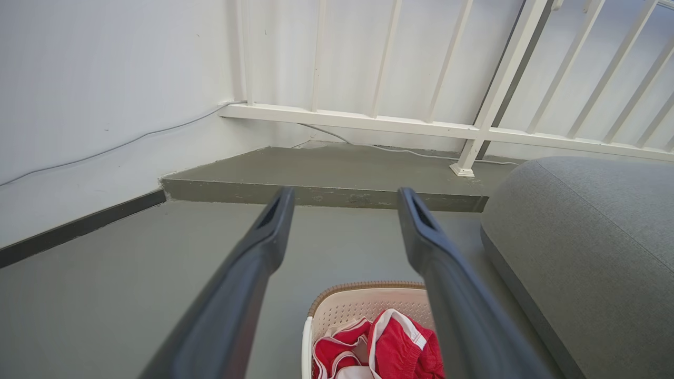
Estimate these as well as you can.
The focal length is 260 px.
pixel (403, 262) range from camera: 678 millimeters.
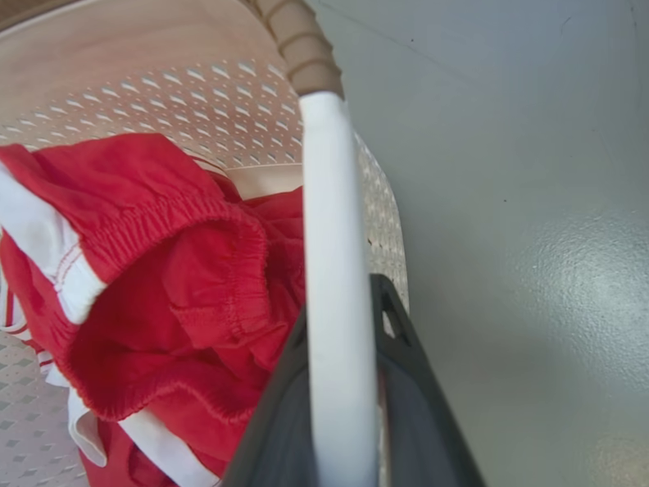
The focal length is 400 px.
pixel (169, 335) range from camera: 163 millimeters.
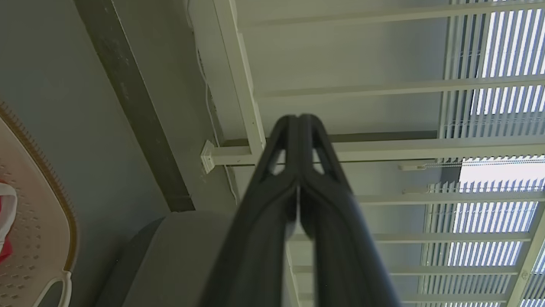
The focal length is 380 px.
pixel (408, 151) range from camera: 1004 millimeters.
